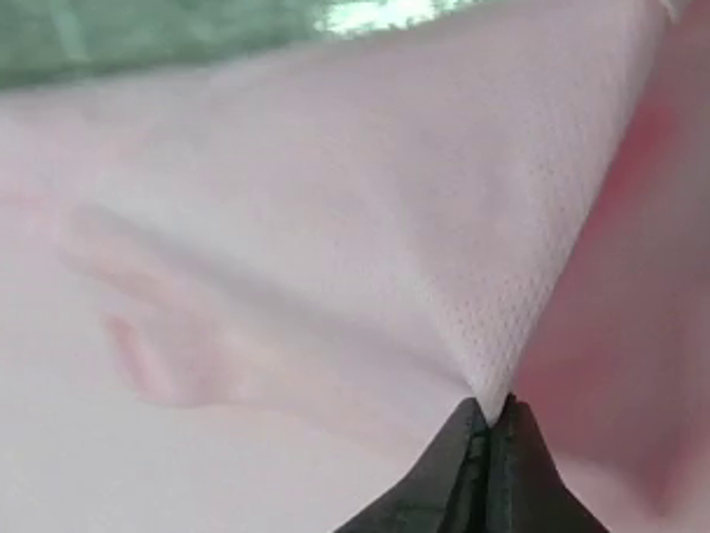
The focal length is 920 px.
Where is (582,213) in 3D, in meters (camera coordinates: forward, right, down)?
(0.186, 0.047, -0.011)

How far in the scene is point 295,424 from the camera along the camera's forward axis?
0.258 meters

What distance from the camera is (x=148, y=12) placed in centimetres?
23.6

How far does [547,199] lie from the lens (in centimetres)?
19.1

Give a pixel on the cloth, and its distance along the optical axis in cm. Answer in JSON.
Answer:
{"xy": [465, 241], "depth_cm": 20.8}

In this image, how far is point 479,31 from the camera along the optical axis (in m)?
0.188

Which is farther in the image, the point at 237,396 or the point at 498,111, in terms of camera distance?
the point at 237,396

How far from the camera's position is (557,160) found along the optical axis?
0.187 m

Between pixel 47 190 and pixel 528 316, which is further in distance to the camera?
pixel 47 190

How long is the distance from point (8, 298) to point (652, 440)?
20.5 cm

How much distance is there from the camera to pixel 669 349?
0.601ft

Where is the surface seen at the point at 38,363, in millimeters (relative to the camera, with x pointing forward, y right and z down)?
(307, -97, 31)

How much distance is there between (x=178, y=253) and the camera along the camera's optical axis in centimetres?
25.6

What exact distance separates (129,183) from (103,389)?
0.073m

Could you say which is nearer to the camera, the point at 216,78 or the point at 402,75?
the point at 402,75

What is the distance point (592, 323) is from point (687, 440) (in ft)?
0.107

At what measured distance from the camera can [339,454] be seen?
25.3 centimetres

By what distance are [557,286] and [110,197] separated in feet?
0.420
